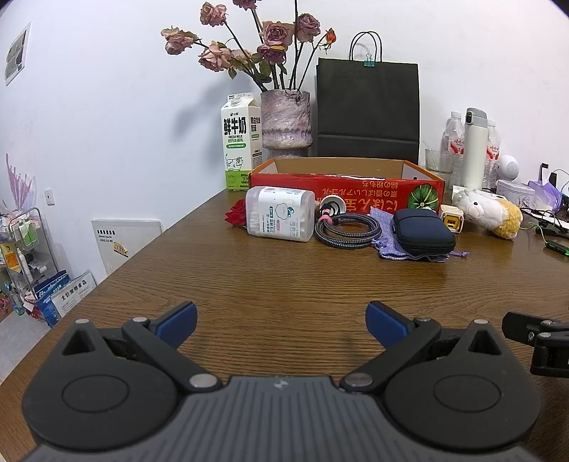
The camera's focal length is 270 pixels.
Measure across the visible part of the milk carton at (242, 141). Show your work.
Physical size ≈ 9.4 cm
Opposite edges: (222, 143), (262, 140)
Size in pixels = √((262 - 222)² + (143 - 140)²) = 40 px
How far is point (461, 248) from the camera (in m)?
0.307
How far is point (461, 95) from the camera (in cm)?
56.6
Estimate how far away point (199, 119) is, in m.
0.749
